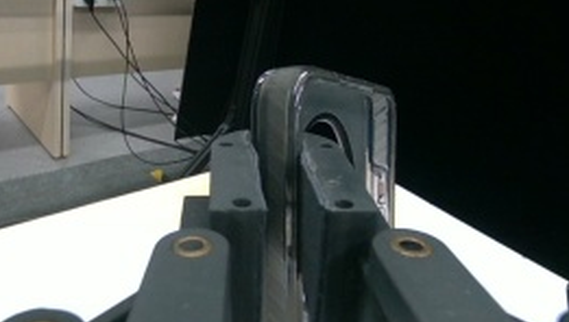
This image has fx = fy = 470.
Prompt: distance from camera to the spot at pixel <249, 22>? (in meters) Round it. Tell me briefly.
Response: Relative to the camera, the spot at pixel <249, 22> sits at a depth of 1.47m.

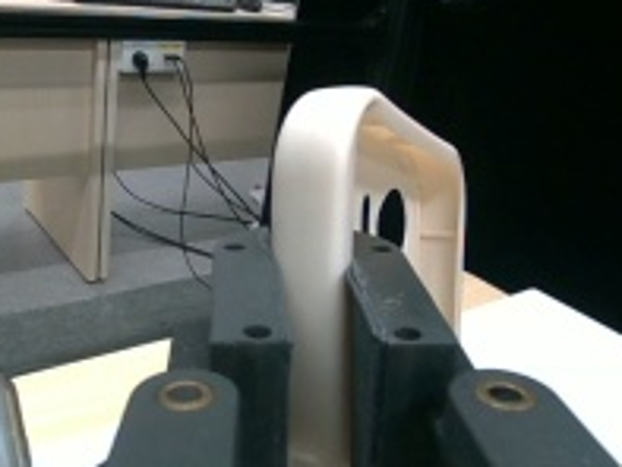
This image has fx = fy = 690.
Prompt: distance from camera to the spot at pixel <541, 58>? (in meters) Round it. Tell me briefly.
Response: Relative to the camera, the spot at pixel <541, 58> sits at a depth of 1.31m.

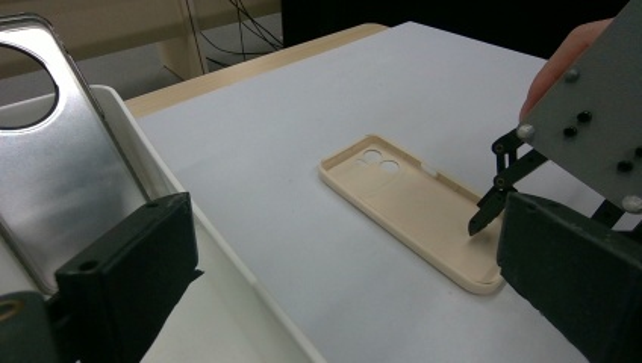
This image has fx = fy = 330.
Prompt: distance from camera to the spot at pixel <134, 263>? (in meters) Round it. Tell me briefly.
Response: Relative to the camera, the spot at pixel <134, 263> sits at a depth of 0.07m.

